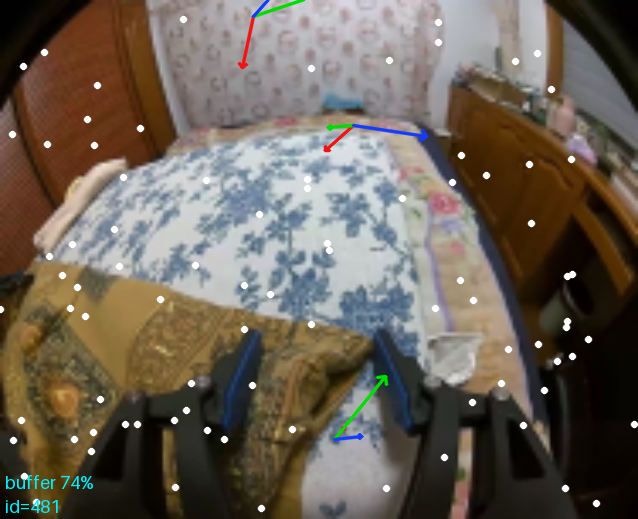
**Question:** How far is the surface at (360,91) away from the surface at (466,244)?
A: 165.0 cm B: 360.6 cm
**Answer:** A: 165.0 cm

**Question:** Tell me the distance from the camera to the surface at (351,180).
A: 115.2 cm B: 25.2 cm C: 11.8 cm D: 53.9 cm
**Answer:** B: 25.2 cm

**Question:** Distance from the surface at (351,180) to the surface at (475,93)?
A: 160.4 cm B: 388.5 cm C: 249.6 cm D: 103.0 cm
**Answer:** A: 160.4 cm

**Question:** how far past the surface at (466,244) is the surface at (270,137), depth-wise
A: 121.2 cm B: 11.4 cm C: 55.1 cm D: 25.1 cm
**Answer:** C: 55.1 cm

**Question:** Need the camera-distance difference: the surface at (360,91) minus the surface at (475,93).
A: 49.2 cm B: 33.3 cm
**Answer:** A: 49.2 cm

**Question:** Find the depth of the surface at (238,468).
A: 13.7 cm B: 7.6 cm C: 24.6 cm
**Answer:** B: 7.6 cm

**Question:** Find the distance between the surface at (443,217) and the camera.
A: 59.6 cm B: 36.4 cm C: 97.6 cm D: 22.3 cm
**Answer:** A: 59.6 cm

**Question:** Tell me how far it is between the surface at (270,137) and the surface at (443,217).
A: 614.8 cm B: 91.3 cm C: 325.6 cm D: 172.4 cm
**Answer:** B: 91.3 cm

